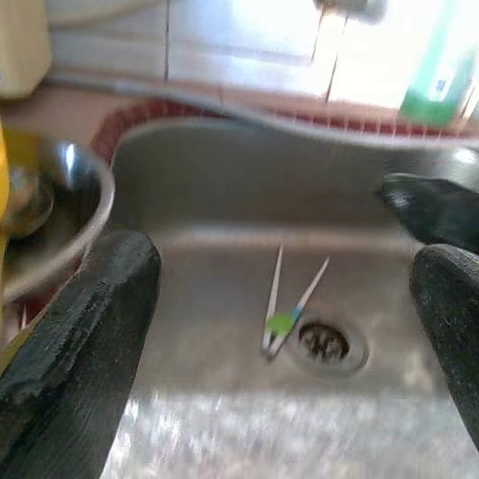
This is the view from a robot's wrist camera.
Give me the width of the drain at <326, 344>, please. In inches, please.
2.8 in

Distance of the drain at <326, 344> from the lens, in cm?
39.5 cm

